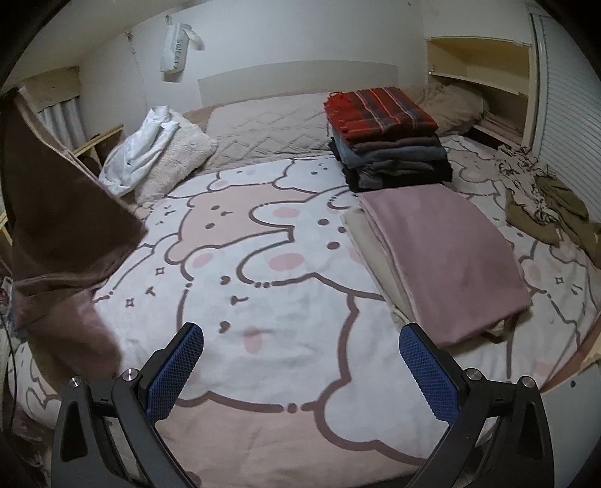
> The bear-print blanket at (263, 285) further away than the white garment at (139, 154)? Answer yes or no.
No.
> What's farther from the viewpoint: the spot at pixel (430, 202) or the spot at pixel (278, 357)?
spot at pixel (430, 202)
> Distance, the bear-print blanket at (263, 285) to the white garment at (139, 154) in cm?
72.0
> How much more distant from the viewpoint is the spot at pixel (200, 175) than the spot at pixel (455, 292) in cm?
53.4
